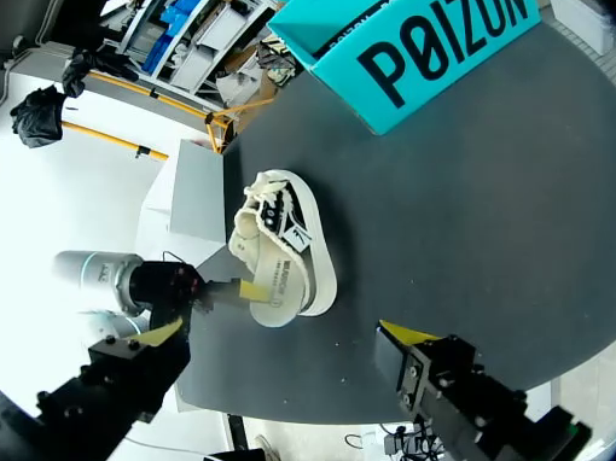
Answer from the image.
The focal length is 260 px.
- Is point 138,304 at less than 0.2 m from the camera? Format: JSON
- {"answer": false}
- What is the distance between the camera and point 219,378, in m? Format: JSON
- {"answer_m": 0.474}
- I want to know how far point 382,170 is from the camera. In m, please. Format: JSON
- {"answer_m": 0.332}
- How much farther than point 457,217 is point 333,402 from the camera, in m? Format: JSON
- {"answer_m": 0.040}
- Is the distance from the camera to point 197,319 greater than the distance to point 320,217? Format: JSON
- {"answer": true}
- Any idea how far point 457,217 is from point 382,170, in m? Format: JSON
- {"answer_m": 0.124}
